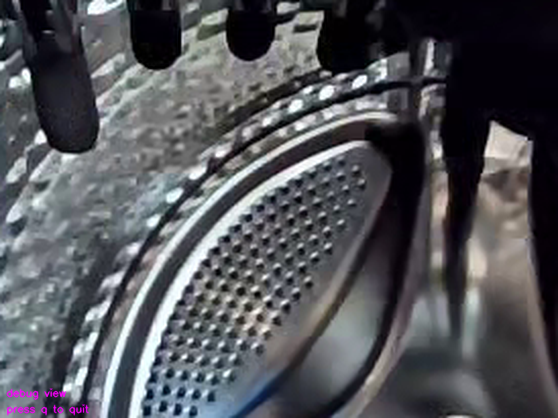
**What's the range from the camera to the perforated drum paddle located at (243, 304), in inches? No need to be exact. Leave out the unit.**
20

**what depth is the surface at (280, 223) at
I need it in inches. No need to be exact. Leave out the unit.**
20

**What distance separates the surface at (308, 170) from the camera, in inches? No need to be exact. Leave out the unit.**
20

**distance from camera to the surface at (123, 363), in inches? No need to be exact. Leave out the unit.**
19

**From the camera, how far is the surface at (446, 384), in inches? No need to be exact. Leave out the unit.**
20

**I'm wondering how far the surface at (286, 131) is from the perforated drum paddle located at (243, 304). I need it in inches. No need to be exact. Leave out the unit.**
6

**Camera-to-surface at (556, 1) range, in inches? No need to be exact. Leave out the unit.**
2

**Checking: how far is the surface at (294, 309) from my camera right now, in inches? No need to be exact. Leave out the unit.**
21

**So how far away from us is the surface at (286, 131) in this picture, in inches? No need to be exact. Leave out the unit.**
19

